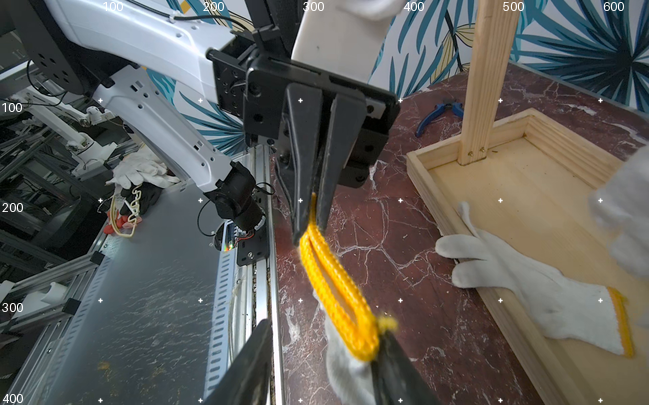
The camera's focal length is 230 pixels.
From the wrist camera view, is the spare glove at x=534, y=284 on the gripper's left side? no
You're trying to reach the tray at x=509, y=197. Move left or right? right
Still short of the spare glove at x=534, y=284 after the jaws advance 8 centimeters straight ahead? yes
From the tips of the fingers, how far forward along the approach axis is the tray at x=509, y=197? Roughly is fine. 28 centimeters
